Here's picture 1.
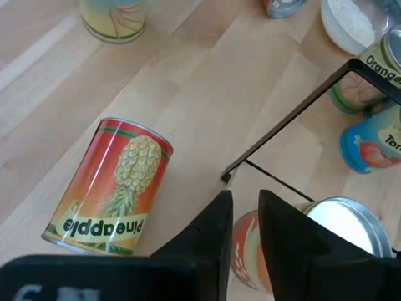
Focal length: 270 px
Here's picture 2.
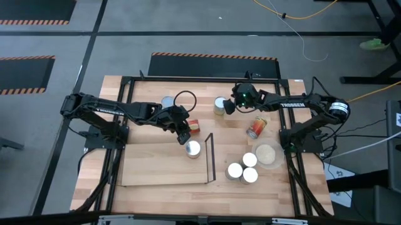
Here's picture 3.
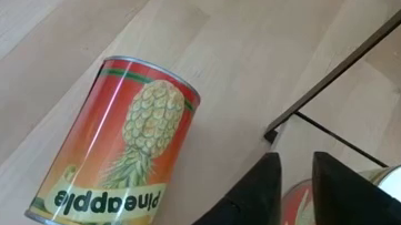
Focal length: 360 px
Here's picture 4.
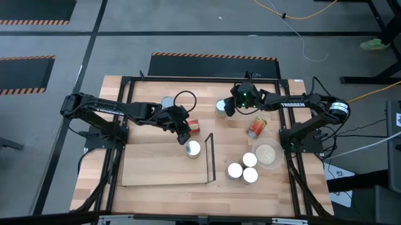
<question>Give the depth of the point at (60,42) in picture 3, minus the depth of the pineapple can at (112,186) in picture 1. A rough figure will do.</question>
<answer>8 cm</answer>
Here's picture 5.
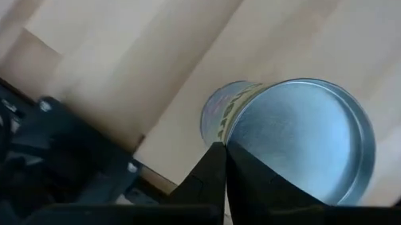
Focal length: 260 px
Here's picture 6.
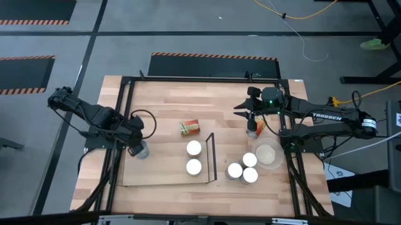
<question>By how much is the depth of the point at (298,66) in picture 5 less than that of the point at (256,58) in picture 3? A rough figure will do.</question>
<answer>7 cm</answer>
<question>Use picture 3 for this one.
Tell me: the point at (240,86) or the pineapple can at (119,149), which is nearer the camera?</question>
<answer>the pineapple can at (119,149)</answer>
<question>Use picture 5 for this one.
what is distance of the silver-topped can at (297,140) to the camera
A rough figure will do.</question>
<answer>approximately 13 cm</answer>
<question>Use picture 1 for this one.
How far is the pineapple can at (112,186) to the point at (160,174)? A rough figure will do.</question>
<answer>approximately 4 cm</answer>
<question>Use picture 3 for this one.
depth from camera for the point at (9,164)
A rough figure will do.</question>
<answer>approximately 25 cm</answer>
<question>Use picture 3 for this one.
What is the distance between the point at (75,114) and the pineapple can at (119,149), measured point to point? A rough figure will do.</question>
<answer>approximately 8 cm</answer>
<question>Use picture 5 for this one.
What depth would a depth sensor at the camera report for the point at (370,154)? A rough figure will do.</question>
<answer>approximately 13 cm</answer>
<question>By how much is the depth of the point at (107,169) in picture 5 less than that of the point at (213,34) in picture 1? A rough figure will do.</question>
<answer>8 cm</answer>
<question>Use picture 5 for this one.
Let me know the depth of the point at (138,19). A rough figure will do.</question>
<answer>approximately 25 cm</answer>
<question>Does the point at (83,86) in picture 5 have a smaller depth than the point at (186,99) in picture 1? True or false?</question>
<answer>true</answer>
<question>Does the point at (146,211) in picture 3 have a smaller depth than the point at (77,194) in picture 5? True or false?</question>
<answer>true</answer>
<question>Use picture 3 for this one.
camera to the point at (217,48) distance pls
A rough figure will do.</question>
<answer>approximately 30 cm</answer>
